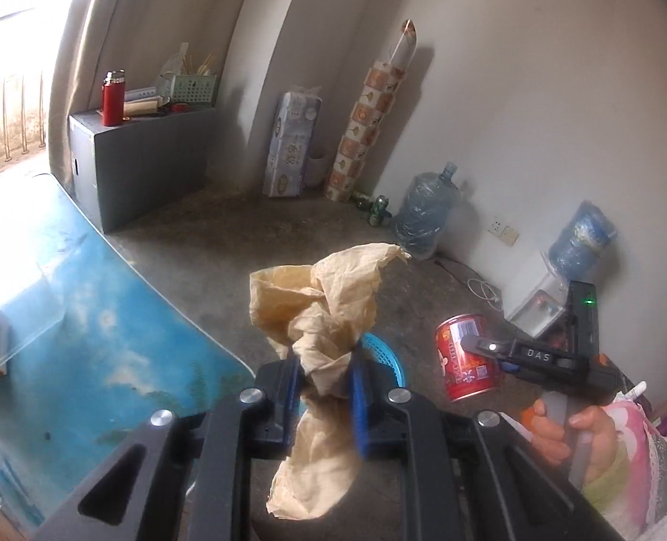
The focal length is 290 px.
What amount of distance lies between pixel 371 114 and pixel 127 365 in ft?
4.70

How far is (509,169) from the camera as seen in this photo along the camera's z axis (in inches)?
49.70

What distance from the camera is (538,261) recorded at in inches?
49.56

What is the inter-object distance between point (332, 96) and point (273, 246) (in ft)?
3.36

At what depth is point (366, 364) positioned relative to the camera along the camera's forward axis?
9.8 cm

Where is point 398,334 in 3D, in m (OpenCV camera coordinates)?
(0.237, 0.232, 1.026)

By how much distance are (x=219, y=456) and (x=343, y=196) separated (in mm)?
1618

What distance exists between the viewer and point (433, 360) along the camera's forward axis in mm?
985

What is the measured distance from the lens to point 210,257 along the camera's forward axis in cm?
98.9

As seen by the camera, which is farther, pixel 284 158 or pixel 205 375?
pixel 284 158

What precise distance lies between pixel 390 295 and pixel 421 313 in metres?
0.15

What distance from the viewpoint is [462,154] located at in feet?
4.44

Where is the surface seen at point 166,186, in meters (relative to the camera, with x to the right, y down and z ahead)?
(-0.696, -0.354, 1.043)

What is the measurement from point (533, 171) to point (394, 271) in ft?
3.07

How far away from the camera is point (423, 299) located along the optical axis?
1226 mm

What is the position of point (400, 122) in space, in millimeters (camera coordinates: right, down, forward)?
(367, -808, 1419)

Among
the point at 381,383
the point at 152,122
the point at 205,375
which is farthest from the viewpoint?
the point at 152,122

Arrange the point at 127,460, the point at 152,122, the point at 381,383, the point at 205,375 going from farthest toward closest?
the point at 152,122, the point at 205,375, the point at 381,383, the point at 127,460

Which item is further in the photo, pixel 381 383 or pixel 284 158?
pixel 284 158

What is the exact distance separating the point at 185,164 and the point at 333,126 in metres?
0.89

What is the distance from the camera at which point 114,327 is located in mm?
223

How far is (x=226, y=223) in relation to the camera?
1.15 meters

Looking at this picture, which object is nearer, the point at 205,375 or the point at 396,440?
the point at 396,440
